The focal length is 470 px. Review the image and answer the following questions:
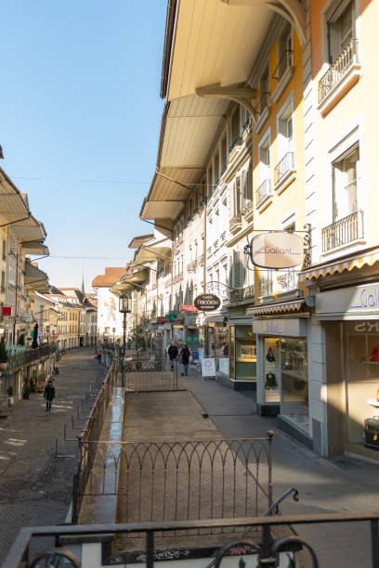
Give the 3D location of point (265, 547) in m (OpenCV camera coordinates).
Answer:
(0.50, 1.76, 3.11)

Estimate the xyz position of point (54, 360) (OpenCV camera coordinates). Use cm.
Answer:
(-1521, 862, 5244)

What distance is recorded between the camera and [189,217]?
111 feet

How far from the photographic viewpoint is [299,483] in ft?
26.5

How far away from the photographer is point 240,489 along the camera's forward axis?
7.50 metres

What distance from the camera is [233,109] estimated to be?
20.2m

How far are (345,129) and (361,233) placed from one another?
2127mm

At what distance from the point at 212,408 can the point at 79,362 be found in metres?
57.5

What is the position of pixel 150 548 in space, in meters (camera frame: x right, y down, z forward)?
(-0.24, 1.62, 2.86)

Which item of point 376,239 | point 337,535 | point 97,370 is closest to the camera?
point 337,535

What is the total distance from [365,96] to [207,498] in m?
7.05

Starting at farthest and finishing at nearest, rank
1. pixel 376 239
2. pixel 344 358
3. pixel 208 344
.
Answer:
pixel 208 344, pixel 344 358, pixel 376 239

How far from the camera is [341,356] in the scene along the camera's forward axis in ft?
31.3

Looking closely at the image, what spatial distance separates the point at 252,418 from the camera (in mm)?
14047

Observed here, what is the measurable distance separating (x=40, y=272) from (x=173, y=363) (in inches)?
898

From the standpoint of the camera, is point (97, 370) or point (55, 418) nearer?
point (55, 418)

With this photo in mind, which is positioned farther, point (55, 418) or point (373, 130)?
point (55, 418)

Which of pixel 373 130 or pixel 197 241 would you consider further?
pixel 197 241

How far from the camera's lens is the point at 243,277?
739 inches

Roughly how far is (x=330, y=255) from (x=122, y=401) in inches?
383

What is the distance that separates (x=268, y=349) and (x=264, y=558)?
11.8 meters

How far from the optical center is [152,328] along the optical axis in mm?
53000

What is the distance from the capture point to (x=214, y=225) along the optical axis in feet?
84.0
